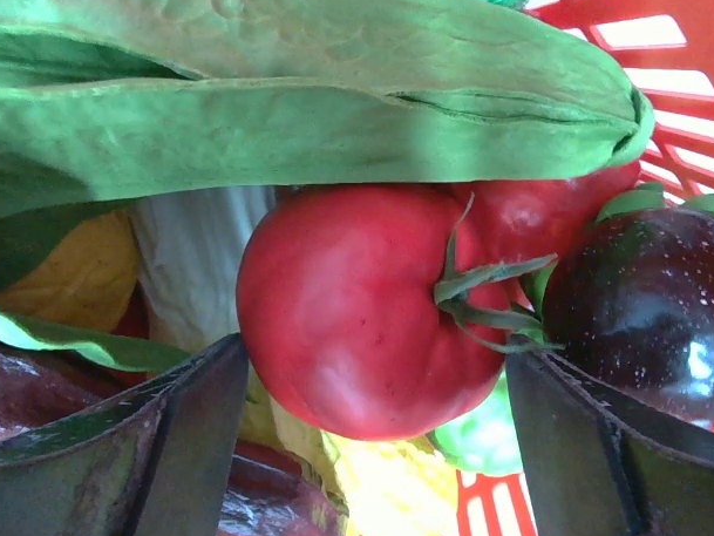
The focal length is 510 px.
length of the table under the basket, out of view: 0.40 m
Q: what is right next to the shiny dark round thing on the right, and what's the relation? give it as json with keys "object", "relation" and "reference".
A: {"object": "red tomato", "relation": "next to", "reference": "shiny dark round thing"}
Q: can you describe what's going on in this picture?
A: a gripper's two dark fingers are on either side of a round red tomato with a green stem. around it are other vegetable-looking items, including long green ones, shiny dark purple ones and some yellow and pale pieces. part of a red slotted plastic basket shows at the edges.
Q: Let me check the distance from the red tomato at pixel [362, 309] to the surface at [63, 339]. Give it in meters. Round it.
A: Roughly 0.07 m in a straight line.
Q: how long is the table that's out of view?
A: the table is 0.40 m long.
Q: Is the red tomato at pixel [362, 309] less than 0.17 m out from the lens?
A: Yes
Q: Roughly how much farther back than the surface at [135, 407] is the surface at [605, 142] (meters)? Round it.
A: The gap is 0.04 m.
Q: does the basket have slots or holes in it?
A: yes, the basket has open slots in it.
